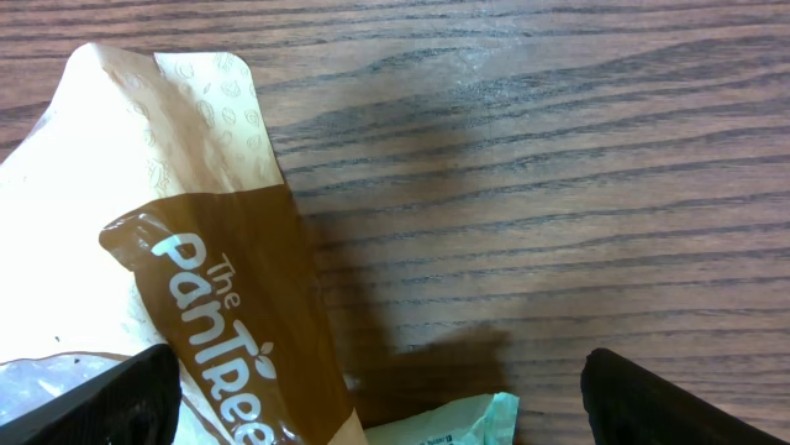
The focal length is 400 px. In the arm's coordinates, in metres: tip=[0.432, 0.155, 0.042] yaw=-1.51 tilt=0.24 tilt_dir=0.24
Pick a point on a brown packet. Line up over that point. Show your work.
Brown packet: at (182, 271)
Where the gripper would land: (397, 293)
Gap right in the picture ~ -0.047 m
Gap up in the picture ~ 0.024 m
Picture right, in the arm's axes = (cos(yaw), sin(yaw)) = (cos(-1.51), sin(-1.51)) = (0.061, -0.998)
Picture up, in the arm's axes = (-sin(yaw), cos(yaw)) = (0.998, 0.061)
Move = gap right * picture right + gap up * picture up = -0.047 * (0.061, -0.998) + 0.024 * (0.998, 0.061) = (0.021, 0.048) m
Target = tip + move = (0.432, 0.155) + (0.021, 0.048) = (0.453, 0.203) m
Distance to move = sqrt(0.021**2 + 0.048**2) = 0.052 m
Lined up before the move (within 0.02 m)? 0.052 >= 0.02, so no
